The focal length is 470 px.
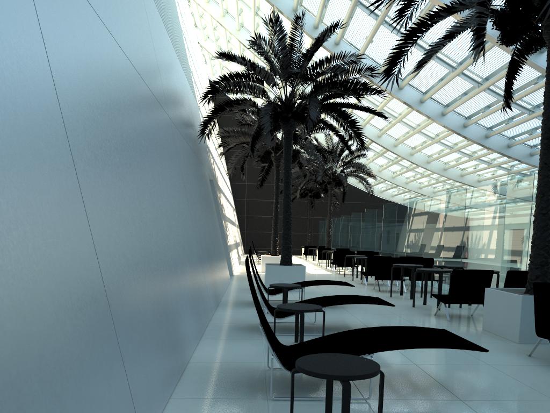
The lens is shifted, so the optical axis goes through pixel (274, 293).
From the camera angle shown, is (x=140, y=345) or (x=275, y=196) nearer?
(x=140, y=345)

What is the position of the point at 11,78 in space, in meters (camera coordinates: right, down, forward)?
(-1.20, -0.98, 2.13)

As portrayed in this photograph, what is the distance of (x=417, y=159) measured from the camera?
23.9 meters

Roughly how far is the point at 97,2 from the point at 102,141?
1.67m

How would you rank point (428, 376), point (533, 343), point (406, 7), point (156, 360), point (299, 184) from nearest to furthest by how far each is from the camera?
1. point (156, 360)
2. point (428, 376)
3. point (533, 343)
4. point (406, 7)
5. point (299, 184)

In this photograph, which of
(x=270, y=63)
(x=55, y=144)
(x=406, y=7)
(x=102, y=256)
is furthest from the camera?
(x=270, y=63)

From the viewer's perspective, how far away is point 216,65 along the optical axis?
31.7m

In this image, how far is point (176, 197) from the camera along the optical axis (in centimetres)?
650

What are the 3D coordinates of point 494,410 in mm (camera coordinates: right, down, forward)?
(1756, 932, 3738)

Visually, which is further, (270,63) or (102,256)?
(270,63)

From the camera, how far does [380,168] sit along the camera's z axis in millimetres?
29604

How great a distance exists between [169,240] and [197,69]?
1786 centimetres

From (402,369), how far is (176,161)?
4742mm

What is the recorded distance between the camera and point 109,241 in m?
3.10

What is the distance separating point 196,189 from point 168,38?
3.54 meters

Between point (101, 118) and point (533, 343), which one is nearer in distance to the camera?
point (101, 118)

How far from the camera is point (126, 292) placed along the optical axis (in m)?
3.24

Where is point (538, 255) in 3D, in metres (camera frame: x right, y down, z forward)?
(3.73, -0.54, 6.63)

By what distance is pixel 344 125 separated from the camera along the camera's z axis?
12.9 metres

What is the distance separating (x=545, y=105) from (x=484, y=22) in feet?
6.41

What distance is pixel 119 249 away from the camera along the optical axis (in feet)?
10.8

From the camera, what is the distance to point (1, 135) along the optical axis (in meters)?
1.94

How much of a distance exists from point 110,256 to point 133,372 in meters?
0.77
